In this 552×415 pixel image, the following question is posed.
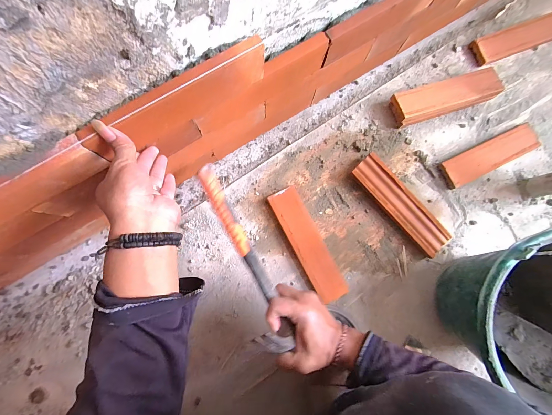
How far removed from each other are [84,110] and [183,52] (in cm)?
12.0

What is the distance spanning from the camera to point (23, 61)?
19.2 centimetres

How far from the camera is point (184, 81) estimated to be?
0.917 ft

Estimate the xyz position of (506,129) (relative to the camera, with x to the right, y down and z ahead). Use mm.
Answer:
(489, -165, 532)

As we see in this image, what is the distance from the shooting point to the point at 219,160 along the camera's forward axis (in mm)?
519

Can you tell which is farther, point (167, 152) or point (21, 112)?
point (167, 152)

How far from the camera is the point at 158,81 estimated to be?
285 millimetres

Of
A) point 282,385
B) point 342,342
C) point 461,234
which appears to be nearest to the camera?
point 342,342

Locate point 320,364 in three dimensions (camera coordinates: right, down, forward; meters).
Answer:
(0.059, 0.207, 0.329)

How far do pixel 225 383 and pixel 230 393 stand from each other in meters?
0.020

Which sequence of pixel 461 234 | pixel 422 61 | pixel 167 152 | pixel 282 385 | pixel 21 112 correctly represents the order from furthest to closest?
1. pixel 422 61
2. pixel 461 234
3. pixel 282 385
4. pixel 167 152
5. pixel 21 112

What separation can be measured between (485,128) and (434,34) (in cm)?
24.7

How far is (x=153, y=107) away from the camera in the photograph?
27.9cm

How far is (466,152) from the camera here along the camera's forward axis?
52.3 centimetres

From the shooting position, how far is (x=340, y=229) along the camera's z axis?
1.652ft

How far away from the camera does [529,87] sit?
0.558 meters

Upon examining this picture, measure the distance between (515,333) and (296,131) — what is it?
529mm

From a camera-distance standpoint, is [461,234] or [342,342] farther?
[461,234]

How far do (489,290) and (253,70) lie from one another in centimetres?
41.6

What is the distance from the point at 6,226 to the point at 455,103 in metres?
0.766

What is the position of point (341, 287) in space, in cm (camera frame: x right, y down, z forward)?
(12.6, 15.4, 48.4)

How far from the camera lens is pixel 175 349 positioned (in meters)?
0.241

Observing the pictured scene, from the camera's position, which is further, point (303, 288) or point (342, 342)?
point (303, 288)
